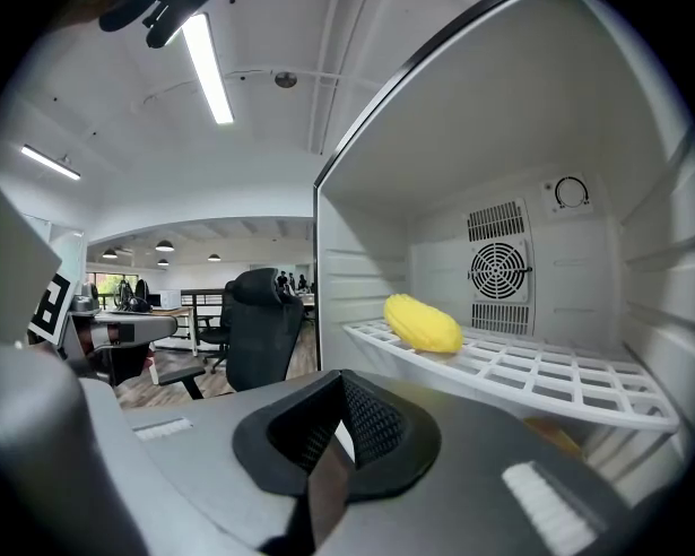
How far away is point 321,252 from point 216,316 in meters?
2.76

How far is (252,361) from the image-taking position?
2.366 ft

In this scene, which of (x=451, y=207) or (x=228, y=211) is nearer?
(x=451, y=207)

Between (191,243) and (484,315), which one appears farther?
(191,243)

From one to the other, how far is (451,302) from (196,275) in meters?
5.19

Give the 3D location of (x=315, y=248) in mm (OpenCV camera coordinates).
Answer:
(-53, -50, 281)

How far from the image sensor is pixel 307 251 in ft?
15.07

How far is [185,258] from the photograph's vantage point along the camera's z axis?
341.9 centimetres

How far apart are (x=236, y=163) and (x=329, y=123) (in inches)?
63.70

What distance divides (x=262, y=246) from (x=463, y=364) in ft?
15.37

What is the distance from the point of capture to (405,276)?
35.4 centimetres

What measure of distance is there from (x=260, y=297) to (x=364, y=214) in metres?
0.61

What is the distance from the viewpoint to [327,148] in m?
2.61

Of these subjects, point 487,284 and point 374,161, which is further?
point 487,284

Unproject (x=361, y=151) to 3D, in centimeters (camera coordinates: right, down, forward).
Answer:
(1.7, -15.3, 18.1)

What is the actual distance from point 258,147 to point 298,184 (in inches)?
40.64

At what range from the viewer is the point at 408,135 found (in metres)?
0.15

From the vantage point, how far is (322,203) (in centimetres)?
27.8

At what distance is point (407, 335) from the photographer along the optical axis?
0.17m

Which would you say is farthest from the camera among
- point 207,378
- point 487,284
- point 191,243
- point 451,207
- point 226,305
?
point 191,243

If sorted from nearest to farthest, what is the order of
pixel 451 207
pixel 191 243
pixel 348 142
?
pixel 348 142 < pixel 451 207 < pixel 191 243

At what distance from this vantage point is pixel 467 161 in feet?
0.56

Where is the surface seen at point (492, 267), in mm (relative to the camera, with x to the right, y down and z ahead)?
(221, -17, 217)
